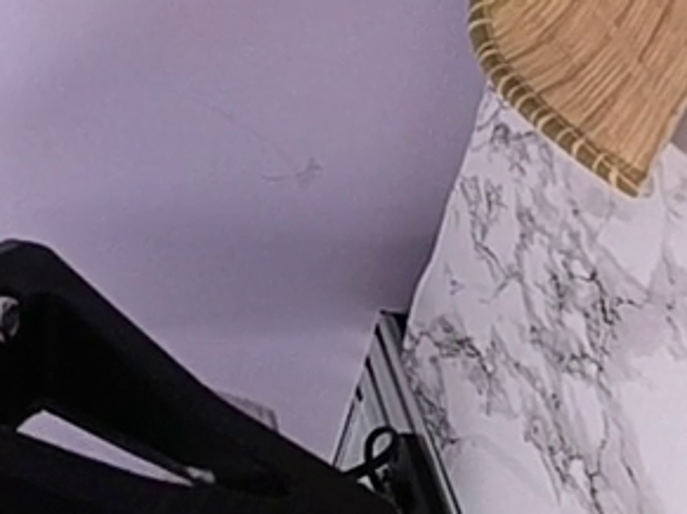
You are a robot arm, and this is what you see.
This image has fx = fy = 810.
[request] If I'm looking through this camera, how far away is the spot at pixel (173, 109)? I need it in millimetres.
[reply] 514 millimetres
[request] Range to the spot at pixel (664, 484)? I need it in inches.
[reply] 10.6 inches
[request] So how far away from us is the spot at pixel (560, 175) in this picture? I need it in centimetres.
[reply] 38.2 centimetres
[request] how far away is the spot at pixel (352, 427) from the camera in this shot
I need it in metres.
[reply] 0.645 metres
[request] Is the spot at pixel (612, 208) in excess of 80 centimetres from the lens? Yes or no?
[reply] no
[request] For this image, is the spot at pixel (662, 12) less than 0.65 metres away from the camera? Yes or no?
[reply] yes
